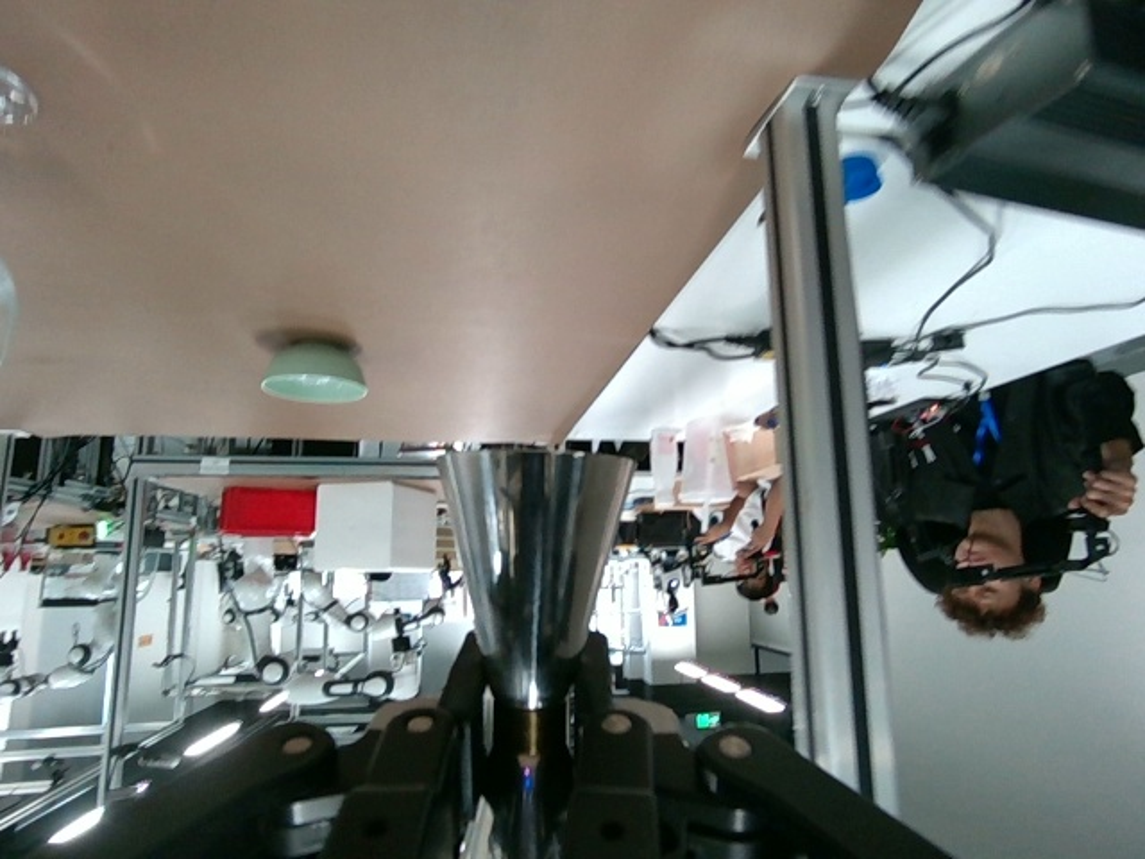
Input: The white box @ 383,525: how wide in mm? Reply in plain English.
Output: The physical width of the white box @ 383,525 comes out to 267 mm.
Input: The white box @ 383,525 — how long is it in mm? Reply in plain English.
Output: Measured end to end, the white box @ 383,525 is approximately 397 mm.
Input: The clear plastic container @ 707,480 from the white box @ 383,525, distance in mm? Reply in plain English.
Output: The actual distance between the clear plastic container @ 707,480 and the white box @ 383,525 is close to 1171 mm.
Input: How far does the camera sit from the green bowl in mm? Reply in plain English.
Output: From the lens, the green bowl is about 880 mm away.
